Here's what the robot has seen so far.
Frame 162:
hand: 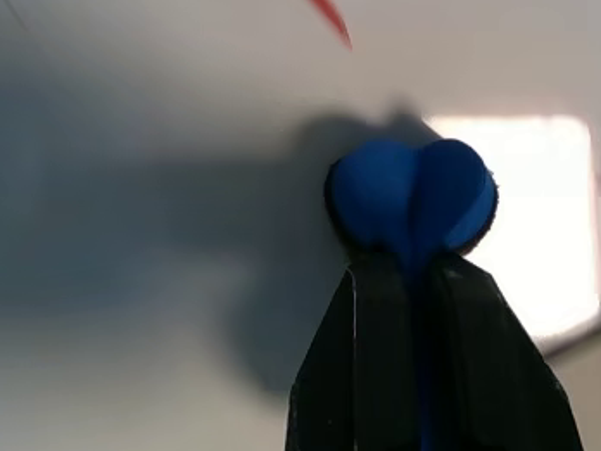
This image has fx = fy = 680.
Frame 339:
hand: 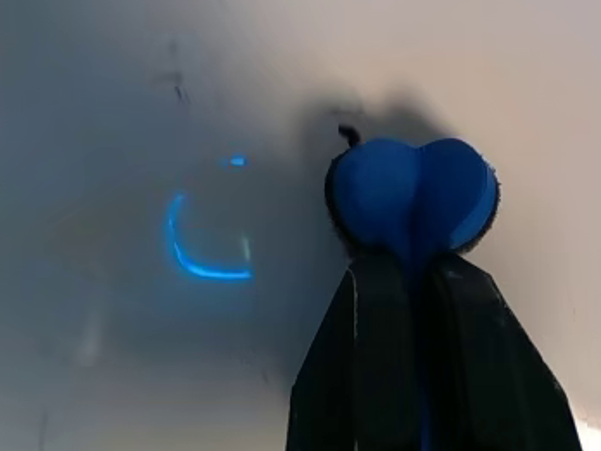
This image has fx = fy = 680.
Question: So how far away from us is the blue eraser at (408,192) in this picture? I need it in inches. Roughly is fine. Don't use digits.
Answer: five inches

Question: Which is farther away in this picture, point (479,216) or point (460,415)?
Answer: point (479,216)

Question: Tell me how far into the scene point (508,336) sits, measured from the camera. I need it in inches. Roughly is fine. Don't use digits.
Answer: four inches

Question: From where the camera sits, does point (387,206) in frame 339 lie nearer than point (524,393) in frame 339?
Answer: no

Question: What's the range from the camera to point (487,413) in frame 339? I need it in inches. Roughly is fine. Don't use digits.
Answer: three inches

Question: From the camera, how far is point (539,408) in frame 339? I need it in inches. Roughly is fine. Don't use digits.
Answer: three inches

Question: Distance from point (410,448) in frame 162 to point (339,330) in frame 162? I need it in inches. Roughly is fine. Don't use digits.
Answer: one inch

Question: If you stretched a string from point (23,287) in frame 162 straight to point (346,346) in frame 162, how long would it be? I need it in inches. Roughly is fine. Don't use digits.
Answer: four inches

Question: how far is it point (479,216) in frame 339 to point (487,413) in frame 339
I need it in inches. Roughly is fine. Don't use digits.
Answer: two inches

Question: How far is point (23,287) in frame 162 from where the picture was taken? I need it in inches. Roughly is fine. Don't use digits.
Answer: seven inches

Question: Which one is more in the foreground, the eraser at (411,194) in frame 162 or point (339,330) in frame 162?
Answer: point (339,330) in frame 162

